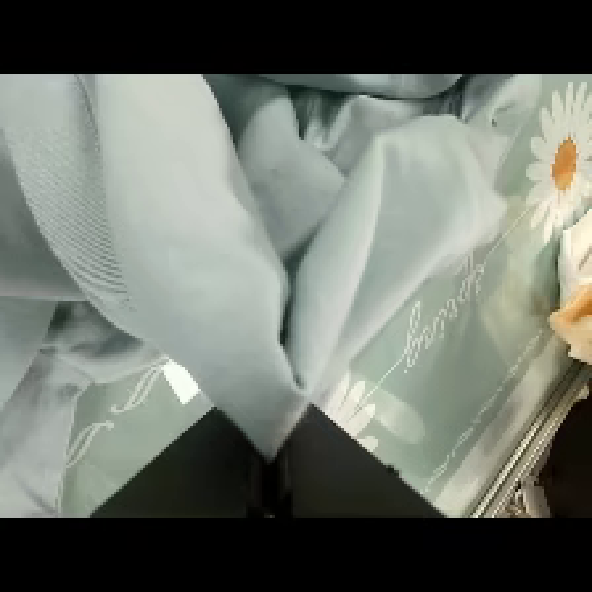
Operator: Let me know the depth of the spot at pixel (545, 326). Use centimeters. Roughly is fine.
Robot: The spot at pixel (545, 326) is at a depth of 51cm.
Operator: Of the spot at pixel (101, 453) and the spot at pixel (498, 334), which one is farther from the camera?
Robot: From the camera's viewpoint, the farther of the spot at pixel (498, 334) and the spot at pixel (101, 453) is the spot at pixel (498, 334).
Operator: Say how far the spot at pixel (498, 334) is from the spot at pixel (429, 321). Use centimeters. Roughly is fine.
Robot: The distance of the spot at pixel (498, 334) from the spot at pixel (429, 321) is about 9cm.
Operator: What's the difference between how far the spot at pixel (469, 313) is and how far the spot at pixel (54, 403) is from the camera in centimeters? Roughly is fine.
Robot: In this image, the spot at pixel (469, 313) is behind the spot at pixel (54, 403) by roughly 20cm.
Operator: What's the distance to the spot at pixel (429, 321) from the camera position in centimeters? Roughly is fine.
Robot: The estimated depth of the spot at pixel (429, 321) from the camera is 40cm.
